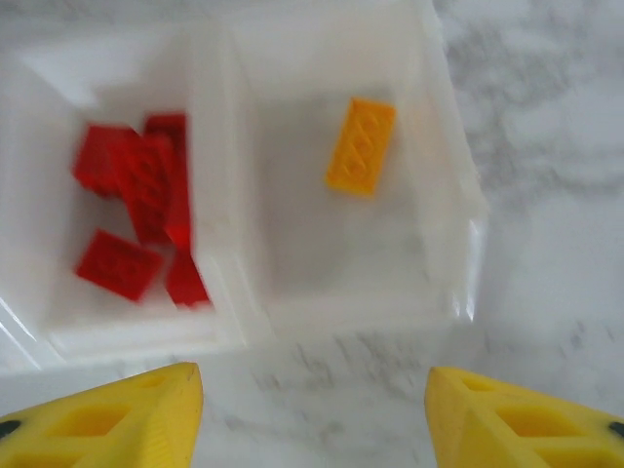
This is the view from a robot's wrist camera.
The picture puts the end bin at pixel [455, 234] at a depth of 180 mm.
Comparing the spot at [104, 448] and the spot at [221, 138], the more distant object is the spot at [221, 138].
In this image, the depth of the spot at [575, 40] is roughly 270 mm.
